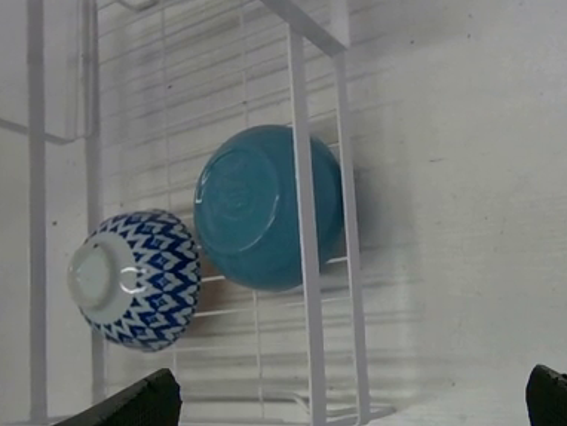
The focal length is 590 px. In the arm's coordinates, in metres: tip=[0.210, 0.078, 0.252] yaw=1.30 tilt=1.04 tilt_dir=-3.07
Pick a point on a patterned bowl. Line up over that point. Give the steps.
Patterned bowl: pixel (134, 276)
Spot straight below the gripper: (555, 349)
Offset right in the image ≈ -0.268 m
Offset up in the image ≈ 0.051 m
Image right, in the arm's axes = (cos(yaw), sin(yaw)) = (cos(1.30), sin(1.30)) = (0.267, 0.964)
Image up, in the arm's axes = (-sin(yaw), cos(yaw)) = (-0.964, 0.267)
Move = offset right · image right + offset up · image up = -0.268 · (0.267, 0.964) + 0.051 · (-0.964, 0.267) = (-0.121, -0.245) m
New position = tip + move = (0.210, 0.078) + (-0.121, -0.245) = (0.089, -0.167) m
Length of the move = √((-0.121)² + (-0.245)²) = 0.273 m
Lined up before the move (within 0.02 m)? 0.273 ≥ 0.02, so no
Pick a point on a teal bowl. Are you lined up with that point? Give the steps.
Teal bowl: pixel (247, 192)
Spot straight below the gripper: (555, 349)
Offset right in the image ≈ -0.164 m
Offset up in the image ≈ 0.098 m
Image right, in the arm's axes = (cos(yaw), sin(yaw)) = (cos(1.30), sin(1.30)) = (0.267, 0.964)
Image up, in the arm's axes = (-sin(yaw), cos(yaw)) = (-0.964, 0.267)
Move = offset right · image right + offset up · image up = -0.164 · (0.267, 0.964) + 0.098 · (-0.964, 0.267) = (-0.138, -0.132) m
New position = tip + move = (0.210, 0.078) + (-0.138, -0.132) = (0.072, -0.054) m
Length of the move = √((-0.138)² + (-0.132)²) = 0.191 m
Lined up (within 0.02 m)? 0.191 ≥ 0.02, so no
